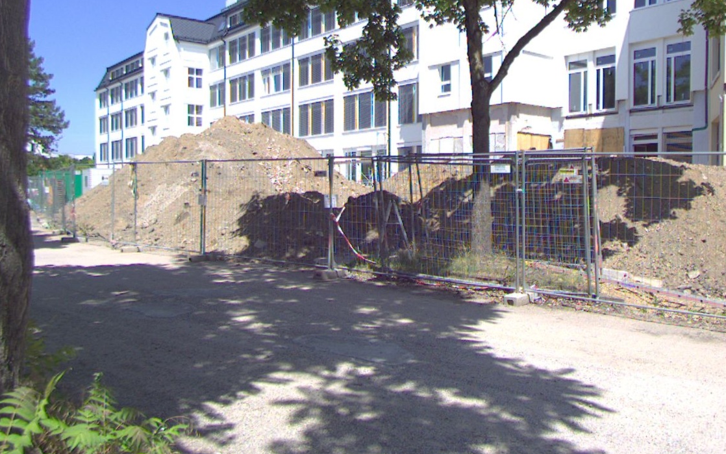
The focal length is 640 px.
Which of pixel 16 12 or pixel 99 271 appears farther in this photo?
pixel 99 271

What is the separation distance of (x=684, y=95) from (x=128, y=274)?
27727 mm

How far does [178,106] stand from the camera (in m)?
68.4

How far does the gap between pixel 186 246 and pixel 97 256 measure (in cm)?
233

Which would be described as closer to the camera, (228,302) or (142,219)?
(228,302)

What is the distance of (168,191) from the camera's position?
64.8 feet

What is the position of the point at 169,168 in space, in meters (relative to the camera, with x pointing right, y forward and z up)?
(-6.45, 21.36, 1.88)

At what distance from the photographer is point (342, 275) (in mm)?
10750

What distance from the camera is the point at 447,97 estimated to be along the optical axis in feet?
121

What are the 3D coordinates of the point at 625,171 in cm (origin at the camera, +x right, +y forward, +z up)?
(558, 1345, 113)

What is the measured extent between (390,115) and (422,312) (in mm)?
38982

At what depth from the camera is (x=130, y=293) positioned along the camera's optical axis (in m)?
8.93

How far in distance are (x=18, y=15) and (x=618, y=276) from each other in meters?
8.83

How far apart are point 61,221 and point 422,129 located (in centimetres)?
2342

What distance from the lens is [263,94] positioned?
197 ft

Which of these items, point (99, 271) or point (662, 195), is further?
point (662, 195)

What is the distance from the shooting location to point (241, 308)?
793cm

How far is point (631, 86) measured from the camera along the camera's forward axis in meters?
39.0

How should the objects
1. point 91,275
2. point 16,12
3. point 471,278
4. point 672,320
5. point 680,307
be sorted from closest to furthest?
1. point 16,12
2. point 672,320
3. point 680,307
4. point 471,278
5. point 91,275

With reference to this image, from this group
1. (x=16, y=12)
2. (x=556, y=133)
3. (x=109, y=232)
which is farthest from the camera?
(x=556, y=133)

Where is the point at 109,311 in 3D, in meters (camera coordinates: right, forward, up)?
(-3.00, 7.65, -0.96)

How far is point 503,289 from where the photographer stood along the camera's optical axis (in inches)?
367

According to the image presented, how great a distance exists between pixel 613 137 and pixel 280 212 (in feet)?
77.7
